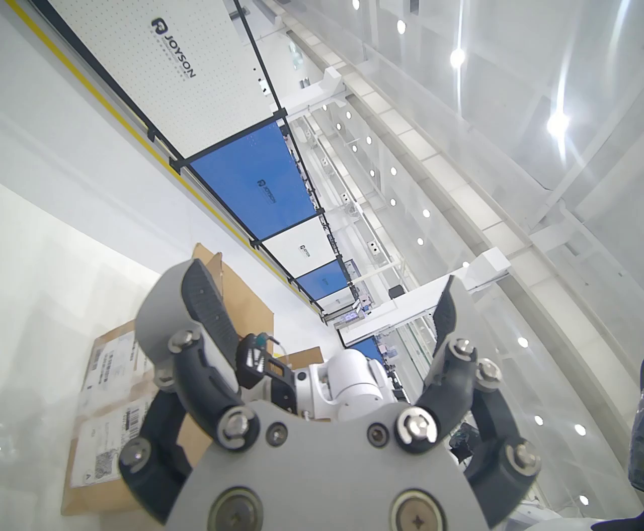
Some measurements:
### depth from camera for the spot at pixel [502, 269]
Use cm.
480 centimeters.

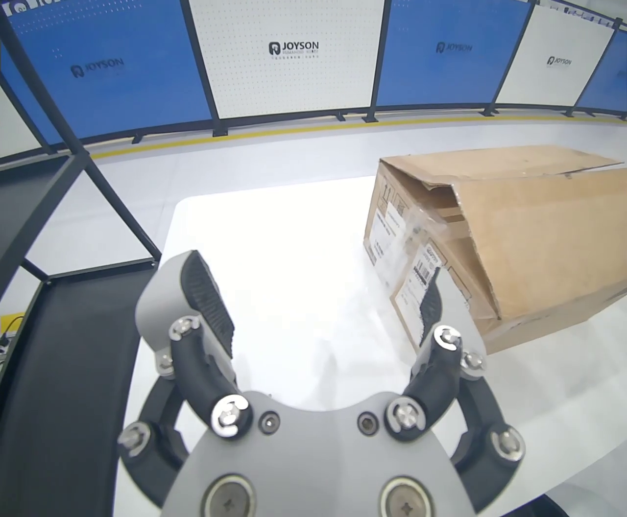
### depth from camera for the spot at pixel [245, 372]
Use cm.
29 centimeters.

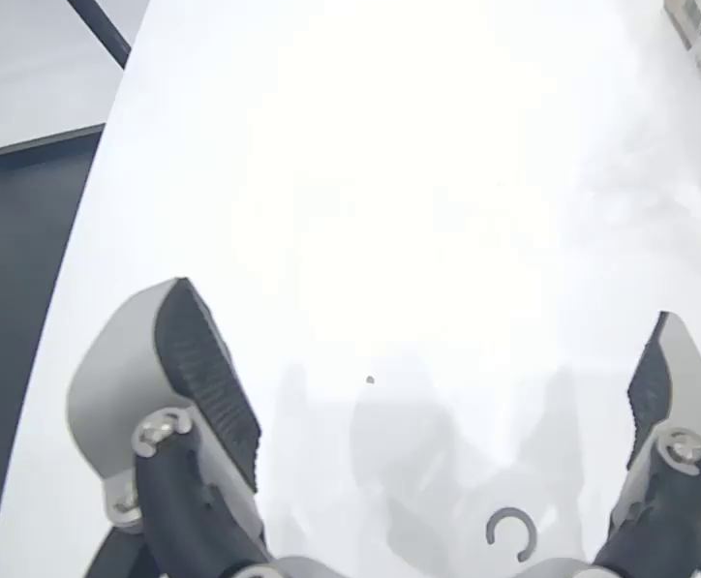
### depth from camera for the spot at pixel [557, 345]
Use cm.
18 centimeters.

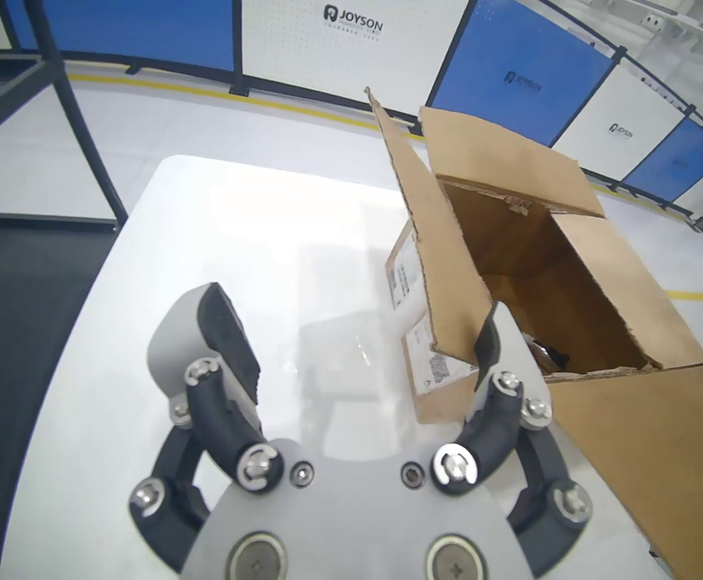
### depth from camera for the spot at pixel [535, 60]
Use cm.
190 centimeters.

